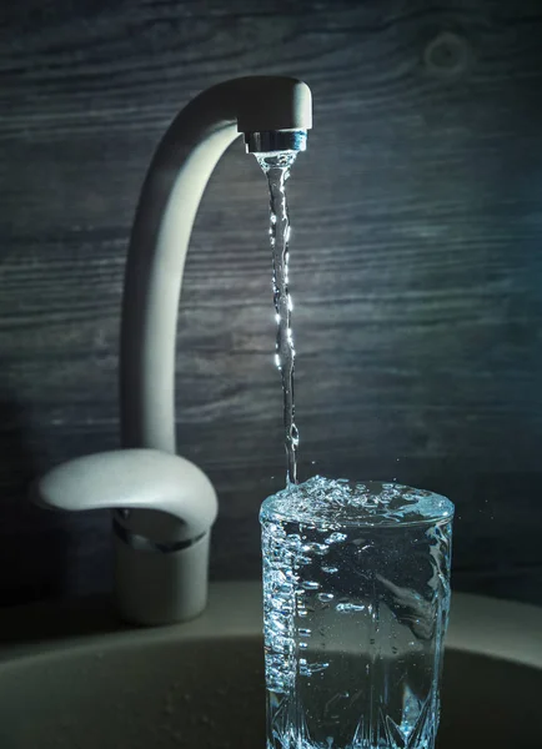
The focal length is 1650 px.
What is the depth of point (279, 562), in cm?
74.0
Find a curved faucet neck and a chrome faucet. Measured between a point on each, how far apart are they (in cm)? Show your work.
Curved faucet neck: at (172, 237), depth ≈ 80.8 cm
Chrome faucet: at (149, 338), depth ≈ 82.6 cm
Gap in the image plane ≈ 5.1 cm
Depth gap = 82.6 − 80.8 = 1.8 cm
Total distance = √(gap in the image plane² + depth gap²) = √(5.1² + 1.8²) = 5.4 cm
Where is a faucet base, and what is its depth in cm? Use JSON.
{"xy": [161, 582], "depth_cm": 83.5}
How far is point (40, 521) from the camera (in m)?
0.91
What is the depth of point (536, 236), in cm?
90.5
